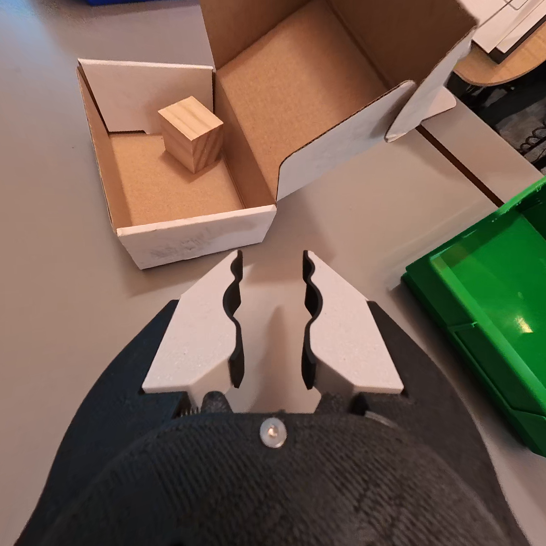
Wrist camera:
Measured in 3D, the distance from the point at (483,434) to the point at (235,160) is 328 millimeters.
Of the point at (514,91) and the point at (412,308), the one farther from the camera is the point at (514,91).
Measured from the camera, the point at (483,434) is 199 millimeters away.
